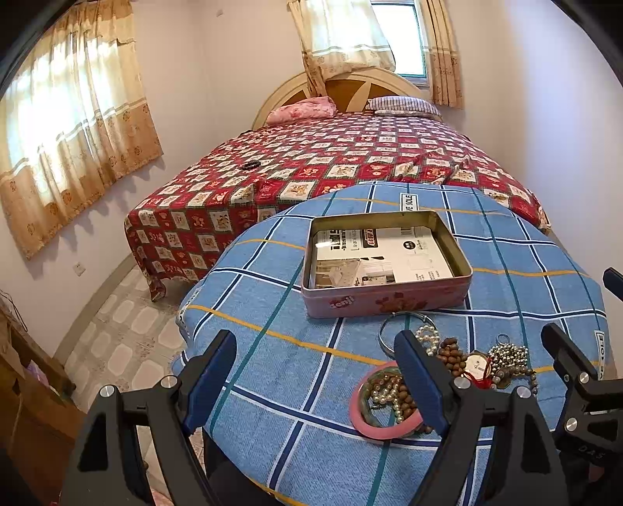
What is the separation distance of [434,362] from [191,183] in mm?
1052

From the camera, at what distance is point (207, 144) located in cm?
228.0

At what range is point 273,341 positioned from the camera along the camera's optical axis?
25.3 centimetres

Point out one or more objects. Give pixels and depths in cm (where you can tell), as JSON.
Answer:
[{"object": "silver ring bangle", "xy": [383, 334]}, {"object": "red patterned cover", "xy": [331, 163], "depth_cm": 67.2}, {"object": "open pink tin", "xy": [385, 300], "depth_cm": 25.3}, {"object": "blue checked cloth", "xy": [272, 373], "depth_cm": 22.1}, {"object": "pink bangle", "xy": [383, 432]}]

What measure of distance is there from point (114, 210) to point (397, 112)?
2.413m

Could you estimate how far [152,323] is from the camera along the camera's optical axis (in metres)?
1.112

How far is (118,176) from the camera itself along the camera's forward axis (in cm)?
124.1

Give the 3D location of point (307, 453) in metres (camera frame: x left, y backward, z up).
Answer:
(0.005, -0.153, -0.152)

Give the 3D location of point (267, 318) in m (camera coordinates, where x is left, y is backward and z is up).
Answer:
(0.055, -0.280, -0.060)

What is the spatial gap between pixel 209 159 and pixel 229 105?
158.3cm

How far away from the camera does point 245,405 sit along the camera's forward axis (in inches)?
7.54

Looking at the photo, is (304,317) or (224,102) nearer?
(304,317)

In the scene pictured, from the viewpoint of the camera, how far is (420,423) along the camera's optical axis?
0.459 ft

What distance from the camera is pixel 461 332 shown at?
0.744 ft

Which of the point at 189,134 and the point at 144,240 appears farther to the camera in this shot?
the point at 189,134

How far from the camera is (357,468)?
0.140 m

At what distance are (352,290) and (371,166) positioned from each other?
49.5 cm

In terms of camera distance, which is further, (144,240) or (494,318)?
(144,240)
